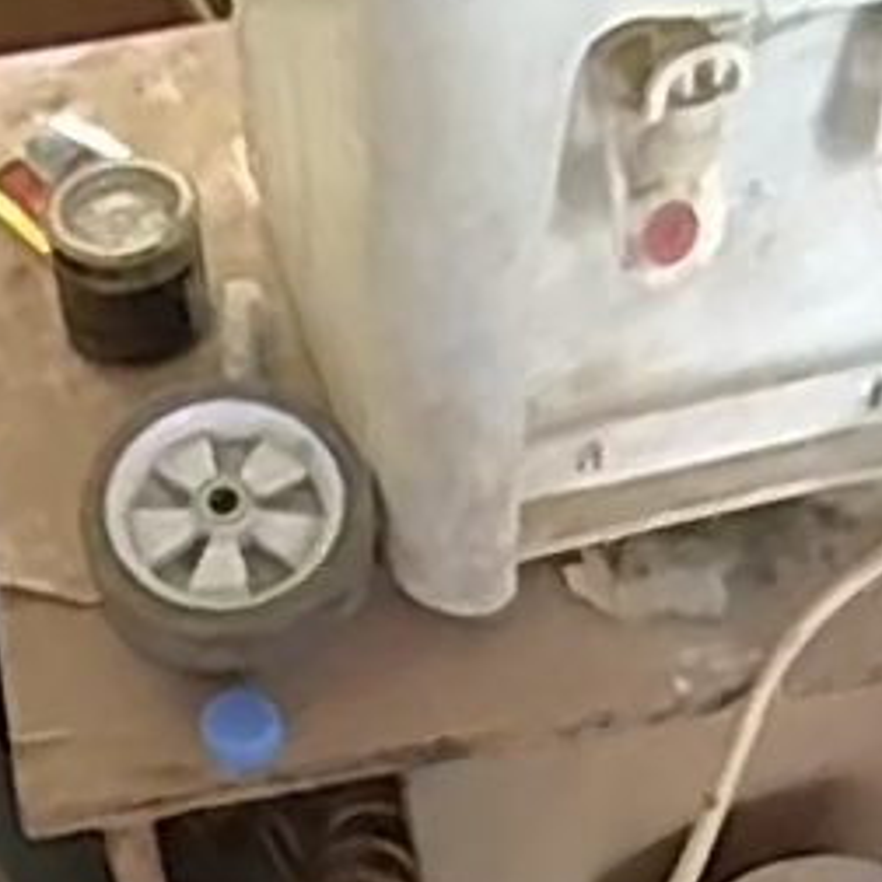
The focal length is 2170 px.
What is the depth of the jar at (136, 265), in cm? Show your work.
Edges: (126, 157), (126, 373)
Real size ≈ 9.7 cm
Size in pixels = 373 − 157 = 216 px
Distance from the camera = focal length × real size / size in pixels = 2170 × 9.7 / 216 = 97.4 cm
